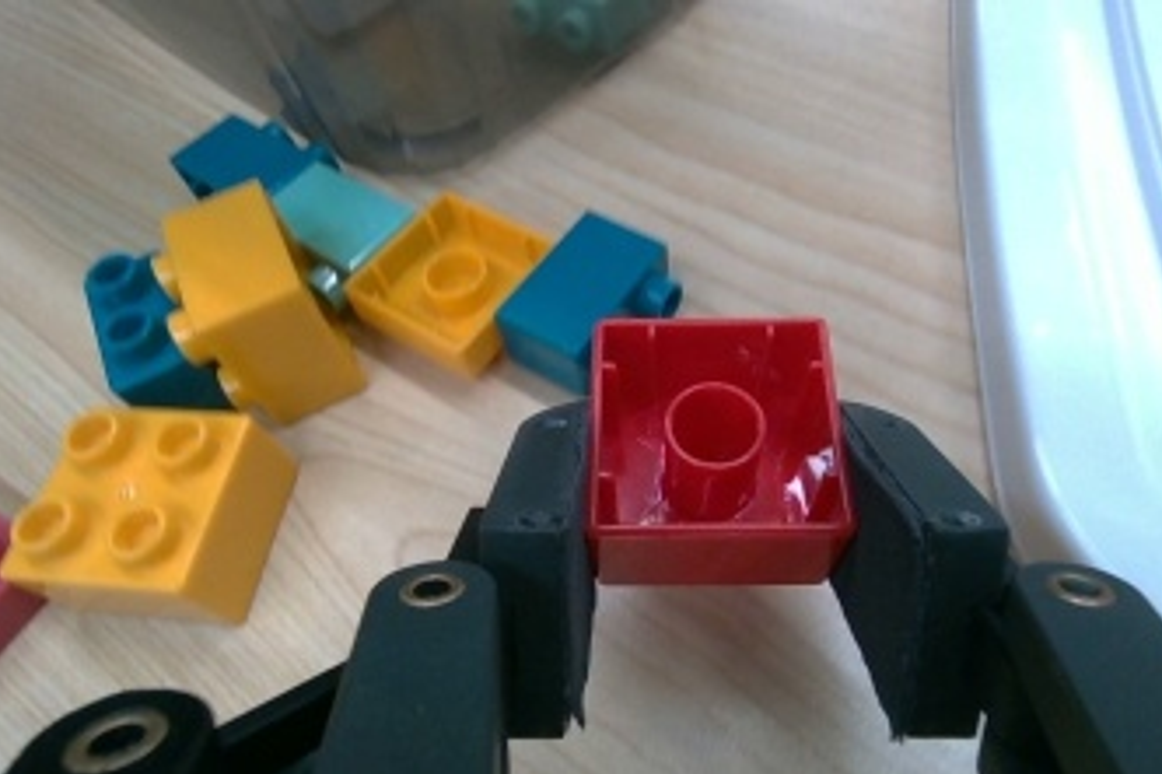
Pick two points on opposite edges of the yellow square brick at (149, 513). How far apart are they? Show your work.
Real size ~ 3.3 cm
Edge pixels: (140, 610), (159, 411)
Size in the image = sqrt((159 - 140)**2 + (610 - 411)**2) = 200 px
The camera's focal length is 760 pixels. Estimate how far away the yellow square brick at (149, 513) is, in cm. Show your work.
Distance from the camera = focal length * real size / size in the image = 760 * 3.3 / 200 = 12.5 cm
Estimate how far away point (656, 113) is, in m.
0.192
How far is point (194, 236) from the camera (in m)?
0.136
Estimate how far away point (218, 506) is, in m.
0.122
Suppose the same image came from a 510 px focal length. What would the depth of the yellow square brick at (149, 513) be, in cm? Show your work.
Distance from the camera = focal length * real size / size in the image = 510 * 3.3 / 200 = 8.4 cm
